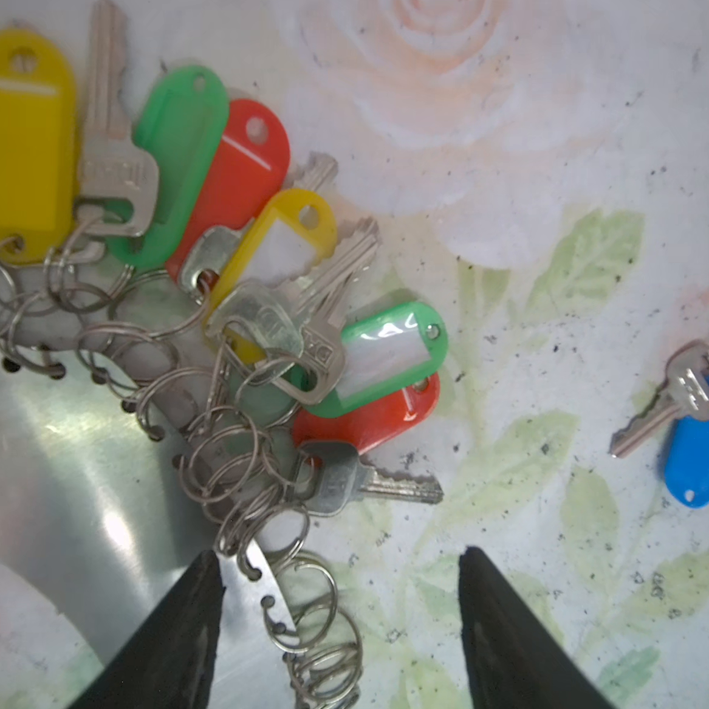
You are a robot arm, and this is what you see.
Question: If a perception system reported the blue tag seen at (703, 440)'s side relative to the gripper in the camera view without error, which side would it report, left or right?
Answer: Right

Question: For someone facing the lens head-on, which arm, left or right, would have to reach across their body to touch the blue tag seen at (703, 440)?
Answer: Right

Question: If the items were listed from top to bottom as they appear in the image, would the yellow tag seen at (19, 144) come before the red tag seen at (371, 424)?
Answer: Yes

Question: If y grows downward from the top of the photo, does the blue tag seen at (703, 440) have a smaller y than the yellow tag seen at (19, 144)?
Answer: No

Question: Which way should the yellow tag seen at (19, 144) be pushed to move it toward the middle of the photo, right or left?
Answer: Right

Question: Swinging the camera to the right, is the yellow tag seen at (19, 144) lost from view later or earlier than the middle of the current shot?
Answer: Earlier

